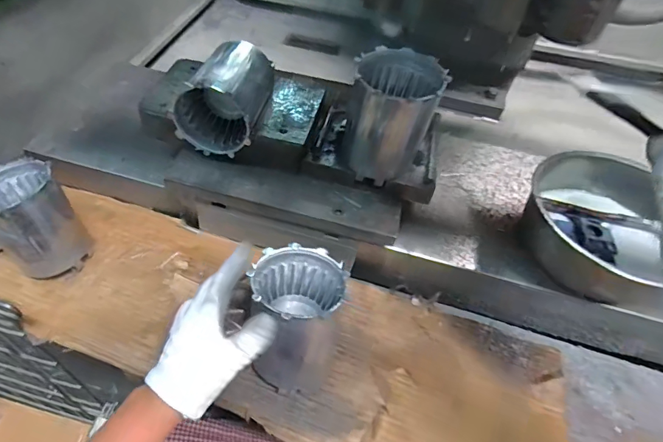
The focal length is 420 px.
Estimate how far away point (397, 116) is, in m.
0.43
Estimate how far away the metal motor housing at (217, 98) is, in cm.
51.8
